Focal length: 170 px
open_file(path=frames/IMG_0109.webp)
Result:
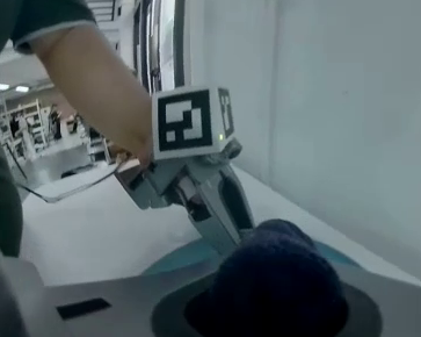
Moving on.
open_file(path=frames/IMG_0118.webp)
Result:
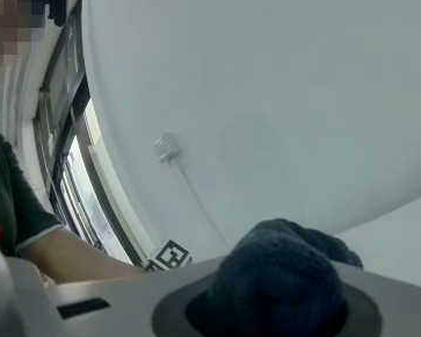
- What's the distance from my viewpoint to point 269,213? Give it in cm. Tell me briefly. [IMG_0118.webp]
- Estimated at 53.0 cm.
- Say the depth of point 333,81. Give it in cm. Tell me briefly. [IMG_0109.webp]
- Looks like 22.6 cm.
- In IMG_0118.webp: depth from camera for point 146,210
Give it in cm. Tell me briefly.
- Depth: 84.4 cm.
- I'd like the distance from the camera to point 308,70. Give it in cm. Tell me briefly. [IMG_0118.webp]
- 39.1 cm, roughly.
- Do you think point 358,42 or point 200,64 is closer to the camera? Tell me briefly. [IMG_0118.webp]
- Point 358,42, by the look of it.
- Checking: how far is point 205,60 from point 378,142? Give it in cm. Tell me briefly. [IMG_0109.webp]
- roughly 55.2 cm
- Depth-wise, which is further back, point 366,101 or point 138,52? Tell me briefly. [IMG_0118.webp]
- I'd go with point 138,52.
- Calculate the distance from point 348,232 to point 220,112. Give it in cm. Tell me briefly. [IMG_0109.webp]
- Just about 33.9 cm.
